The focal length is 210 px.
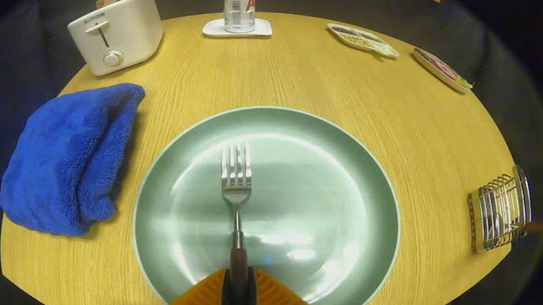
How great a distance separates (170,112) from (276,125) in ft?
0.40

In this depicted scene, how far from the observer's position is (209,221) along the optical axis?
0.477 ft

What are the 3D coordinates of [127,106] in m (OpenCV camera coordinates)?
(-0.131, -0.056, 0.159)

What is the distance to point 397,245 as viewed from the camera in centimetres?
13.0

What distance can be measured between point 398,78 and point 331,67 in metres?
0.15

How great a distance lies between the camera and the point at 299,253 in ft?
0.46

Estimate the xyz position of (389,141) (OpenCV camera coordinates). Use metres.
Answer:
(0.142, -0.021, 0.223)

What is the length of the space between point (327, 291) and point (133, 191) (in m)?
0.19

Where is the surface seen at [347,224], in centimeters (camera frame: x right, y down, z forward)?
(6.5, 6.5, 15.6)

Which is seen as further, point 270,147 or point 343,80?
point 343,80

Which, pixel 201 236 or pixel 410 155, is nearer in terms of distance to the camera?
pixel 201 236

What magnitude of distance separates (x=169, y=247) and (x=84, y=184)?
3.66 inches

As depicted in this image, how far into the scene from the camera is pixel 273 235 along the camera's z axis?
0.15 m

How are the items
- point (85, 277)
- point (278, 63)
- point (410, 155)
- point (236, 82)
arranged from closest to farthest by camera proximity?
1. point (85, 277)
2. point (410, 155)
3. point (236, 82)
4. point (278, 63)

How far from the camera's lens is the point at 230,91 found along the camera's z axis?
0.24 metres

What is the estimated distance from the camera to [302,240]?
0.15 m

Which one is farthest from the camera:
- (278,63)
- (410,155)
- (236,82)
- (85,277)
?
(278,63)

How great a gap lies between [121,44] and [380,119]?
380 millimetres

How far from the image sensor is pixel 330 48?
352 mm

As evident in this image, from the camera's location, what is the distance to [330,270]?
13.3 centimetres

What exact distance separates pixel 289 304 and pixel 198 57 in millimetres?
360

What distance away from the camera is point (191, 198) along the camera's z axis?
0.502 feet

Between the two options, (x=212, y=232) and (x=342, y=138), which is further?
(x=342, y=138)
